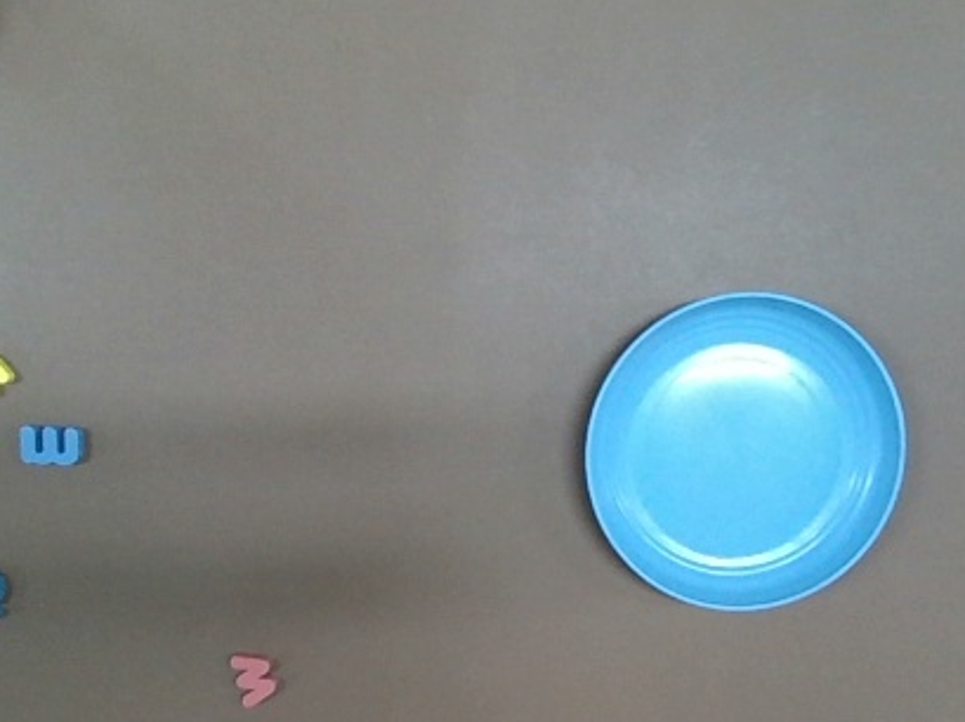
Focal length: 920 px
Tell me the width of the blue plate in the real world.
Answer: Roughly 19.7 centimetres.
If I'm looking through this camera, how far away is the blue plate?
Answer: Roughly 57.6 centimetres.
Find the distance between the blue letter at (41, 444) and the camera.
Answer: Roughly 57.0 centimetres.
